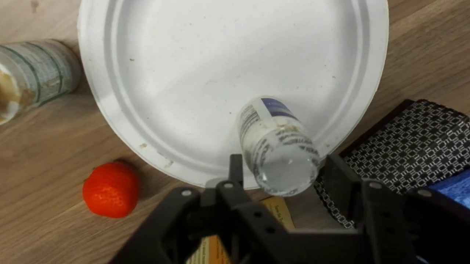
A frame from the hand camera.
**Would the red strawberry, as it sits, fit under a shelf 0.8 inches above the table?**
no

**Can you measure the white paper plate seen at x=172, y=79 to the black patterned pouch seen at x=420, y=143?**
My estimate is 7 inches.

